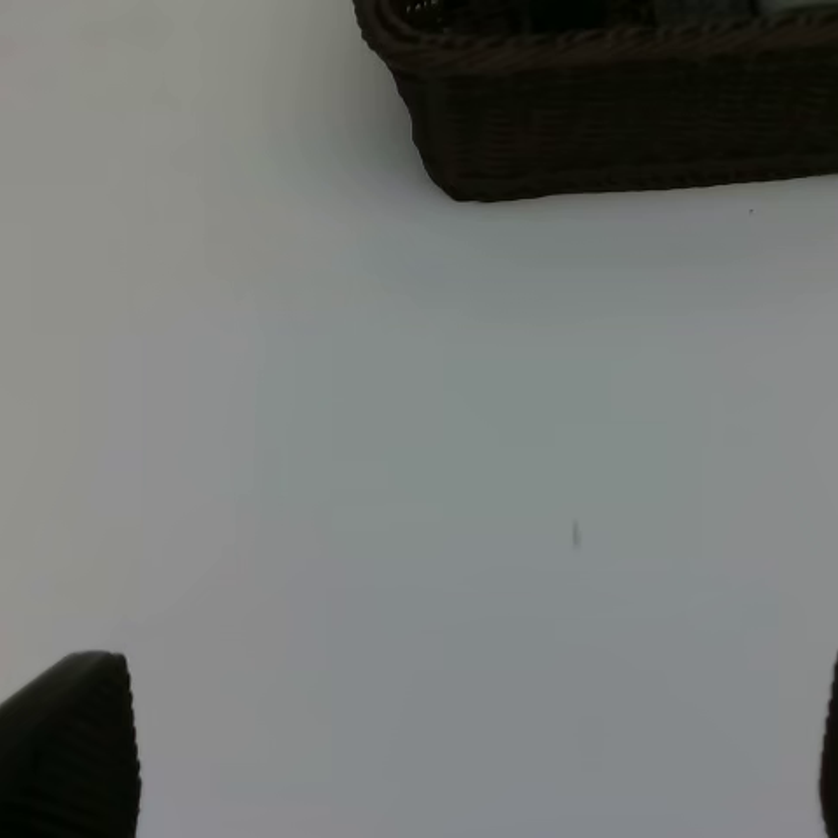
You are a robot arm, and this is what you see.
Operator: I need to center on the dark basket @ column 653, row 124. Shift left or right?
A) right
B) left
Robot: A
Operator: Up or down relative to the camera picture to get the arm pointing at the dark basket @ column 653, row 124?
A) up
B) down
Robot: A
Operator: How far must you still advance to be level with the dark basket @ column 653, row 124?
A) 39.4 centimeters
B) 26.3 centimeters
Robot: A
